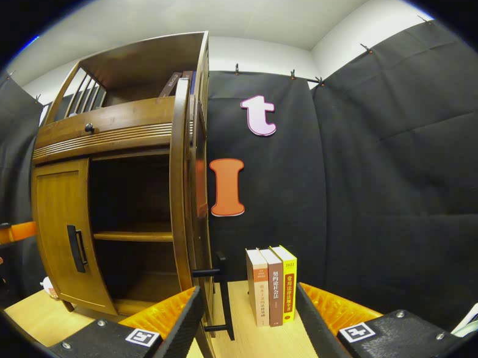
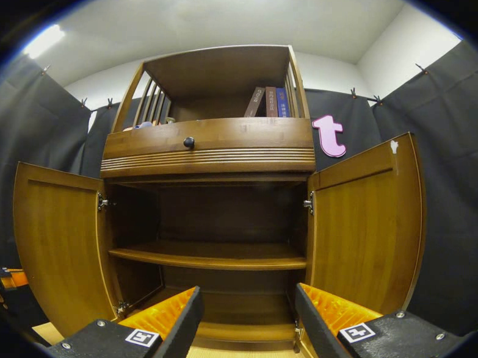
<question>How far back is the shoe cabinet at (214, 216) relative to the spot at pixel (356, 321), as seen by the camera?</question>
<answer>80.2 cm</answer>
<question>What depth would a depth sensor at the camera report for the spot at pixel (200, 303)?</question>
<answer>12.2 cm</answer>
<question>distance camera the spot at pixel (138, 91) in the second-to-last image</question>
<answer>87.1 cm</answer>
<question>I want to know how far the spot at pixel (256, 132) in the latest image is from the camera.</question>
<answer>46.3 cm</answer>
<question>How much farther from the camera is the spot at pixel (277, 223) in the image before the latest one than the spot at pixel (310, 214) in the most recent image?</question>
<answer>57.9 cm</answer>
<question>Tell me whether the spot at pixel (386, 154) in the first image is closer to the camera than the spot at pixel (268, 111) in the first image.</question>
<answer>yes</answer>
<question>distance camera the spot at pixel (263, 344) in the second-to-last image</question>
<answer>37.8 cm</answer>
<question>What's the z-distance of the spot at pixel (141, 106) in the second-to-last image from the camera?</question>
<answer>44.8 cm</answer>
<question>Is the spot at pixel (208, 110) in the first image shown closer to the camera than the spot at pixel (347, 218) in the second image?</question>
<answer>no</answer>
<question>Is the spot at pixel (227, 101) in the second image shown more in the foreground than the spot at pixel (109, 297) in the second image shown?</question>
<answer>no</answer>
